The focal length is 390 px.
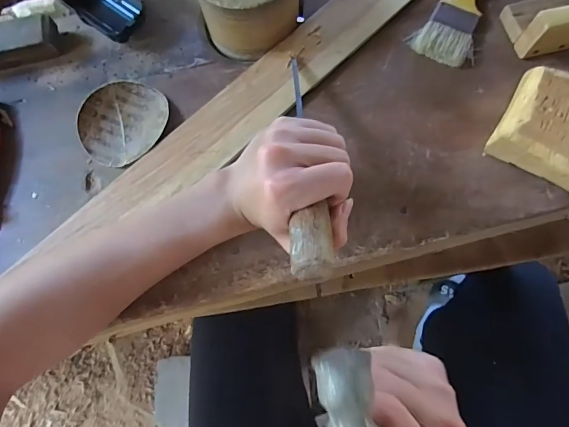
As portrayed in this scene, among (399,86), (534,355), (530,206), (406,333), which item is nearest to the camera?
(530,206)

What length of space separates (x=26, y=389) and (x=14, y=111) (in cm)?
99.3

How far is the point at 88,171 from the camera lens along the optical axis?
37.6 cm

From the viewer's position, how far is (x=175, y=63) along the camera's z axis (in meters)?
0.405

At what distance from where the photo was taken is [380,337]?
104.3 centimetres

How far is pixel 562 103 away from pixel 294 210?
254mm

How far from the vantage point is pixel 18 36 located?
0.390 metres

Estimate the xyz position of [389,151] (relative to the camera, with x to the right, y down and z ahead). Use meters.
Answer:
(0.099, -0.059, 0.366)

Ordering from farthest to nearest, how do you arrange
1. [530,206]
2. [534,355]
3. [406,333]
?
[406,333]
[534,355]
[530,206]

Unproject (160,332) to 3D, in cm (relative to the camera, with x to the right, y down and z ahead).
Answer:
(-32.7, 30.7, 106.2)

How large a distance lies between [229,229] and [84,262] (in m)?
0.110

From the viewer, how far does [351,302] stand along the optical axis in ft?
3.494

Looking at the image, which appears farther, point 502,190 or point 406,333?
point 406,333

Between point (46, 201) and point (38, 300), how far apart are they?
124 mm

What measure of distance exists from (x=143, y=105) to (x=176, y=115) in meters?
0.042

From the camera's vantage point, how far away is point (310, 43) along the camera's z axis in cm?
39.2

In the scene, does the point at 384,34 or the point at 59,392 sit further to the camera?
the point at 59,392

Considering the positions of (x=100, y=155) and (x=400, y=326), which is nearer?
(x=100, y=155)

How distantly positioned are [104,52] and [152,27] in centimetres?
5.9

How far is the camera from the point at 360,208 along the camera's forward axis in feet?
1.157

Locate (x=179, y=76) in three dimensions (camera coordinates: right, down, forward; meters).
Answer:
(-0.110, -0.144, 0.394)

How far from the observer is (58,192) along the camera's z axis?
0.369 meters

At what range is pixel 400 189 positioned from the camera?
1.168 feet
